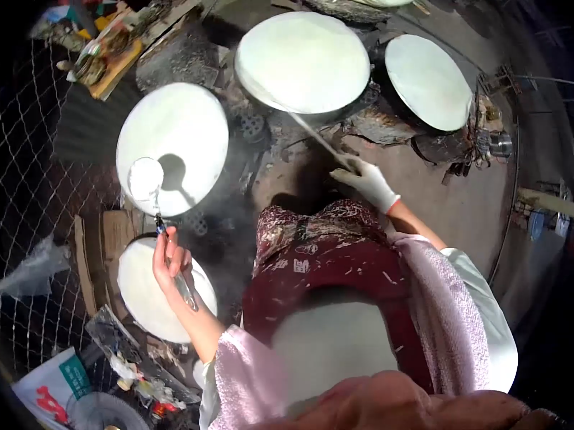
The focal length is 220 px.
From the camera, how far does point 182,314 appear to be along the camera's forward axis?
1.123 feet

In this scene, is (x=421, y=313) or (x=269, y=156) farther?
(x=269, y=156)

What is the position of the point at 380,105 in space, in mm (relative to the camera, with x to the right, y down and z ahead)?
(343, -421, 705)

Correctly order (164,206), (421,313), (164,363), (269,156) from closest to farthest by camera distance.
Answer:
1. (421,313)
2. (164,206)
3. (164,363)
4. (269,156)

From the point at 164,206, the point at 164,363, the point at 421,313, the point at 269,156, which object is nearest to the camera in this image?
the point at 421,313

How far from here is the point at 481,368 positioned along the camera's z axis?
9.9 cm

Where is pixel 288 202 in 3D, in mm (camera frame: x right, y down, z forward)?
(10, -79, 1373)

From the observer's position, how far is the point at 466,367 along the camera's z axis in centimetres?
9.8

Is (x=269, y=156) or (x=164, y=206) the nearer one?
(x=164, y=206)

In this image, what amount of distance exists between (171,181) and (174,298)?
332 millimetres

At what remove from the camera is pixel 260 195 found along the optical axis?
4.381ft

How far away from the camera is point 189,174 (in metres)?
0.541

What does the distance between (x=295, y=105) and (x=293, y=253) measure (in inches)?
15.04

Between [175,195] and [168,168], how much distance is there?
0.259 feet

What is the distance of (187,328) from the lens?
0.348 metres

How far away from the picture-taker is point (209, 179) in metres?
0.548

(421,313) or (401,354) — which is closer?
(401,354)

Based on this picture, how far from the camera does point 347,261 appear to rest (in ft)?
0.951

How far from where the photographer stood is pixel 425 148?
1107 millimetres

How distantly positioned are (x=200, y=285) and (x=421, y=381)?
59.0cm

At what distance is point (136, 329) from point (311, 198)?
46.32 inches

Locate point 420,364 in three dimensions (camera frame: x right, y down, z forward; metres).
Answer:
(0.115, 0.131, 0.134)

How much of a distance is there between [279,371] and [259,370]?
0.020 m
